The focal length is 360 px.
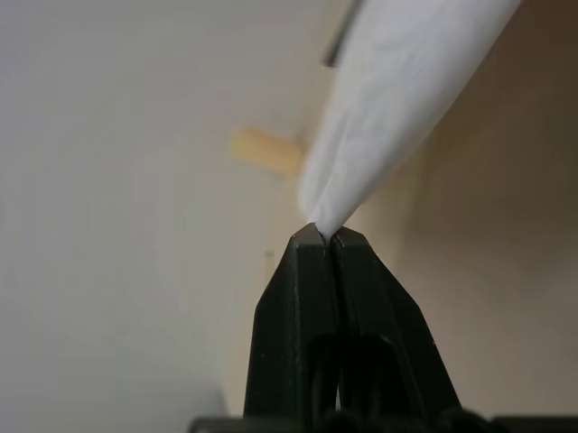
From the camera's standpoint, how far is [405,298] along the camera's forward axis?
6.7cm

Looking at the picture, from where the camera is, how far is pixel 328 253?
7.6 cm

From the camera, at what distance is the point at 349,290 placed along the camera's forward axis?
0.067 m

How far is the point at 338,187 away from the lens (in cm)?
8.8

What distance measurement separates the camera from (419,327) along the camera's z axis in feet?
0.210

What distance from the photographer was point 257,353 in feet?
0.200

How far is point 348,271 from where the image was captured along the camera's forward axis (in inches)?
2.75

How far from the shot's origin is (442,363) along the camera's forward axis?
62mm
